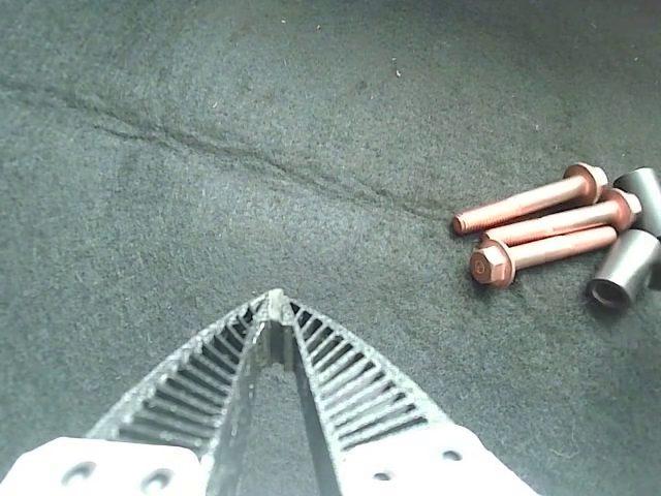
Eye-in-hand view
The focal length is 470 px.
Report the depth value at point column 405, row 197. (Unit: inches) around 7.7 in
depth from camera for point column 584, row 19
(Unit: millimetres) around 273 mm
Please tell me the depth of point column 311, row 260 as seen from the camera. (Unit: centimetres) around 17.7 cm
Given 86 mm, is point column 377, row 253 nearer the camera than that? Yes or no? no
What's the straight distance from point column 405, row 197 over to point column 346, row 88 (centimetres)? around 5.8 cm
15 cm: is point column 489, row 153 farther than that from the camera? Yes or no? yes
